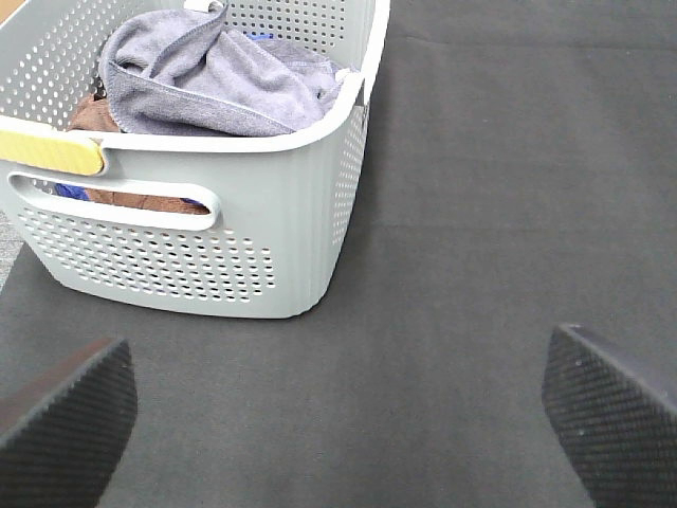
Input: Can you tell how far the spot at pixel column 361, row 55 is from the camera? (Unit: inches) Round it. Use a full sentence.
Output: Measured from the camera, the spot at pixel column 361, row 55 is 22 in away.
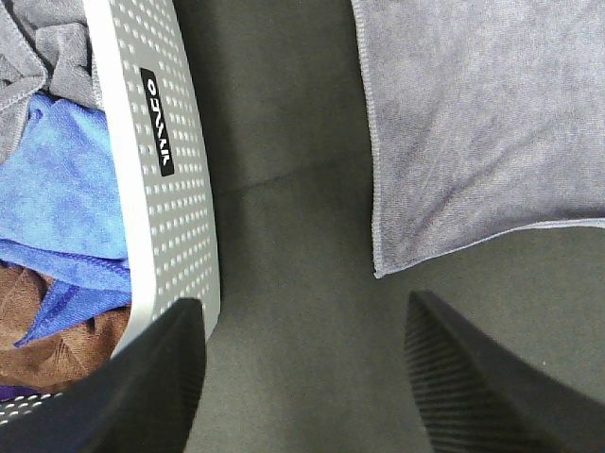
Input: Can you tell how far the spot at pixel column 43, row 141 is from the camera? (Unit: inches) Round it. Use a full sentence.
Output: Measured from the camera, the spot at pixel column 43, row 141 is 12 in away.
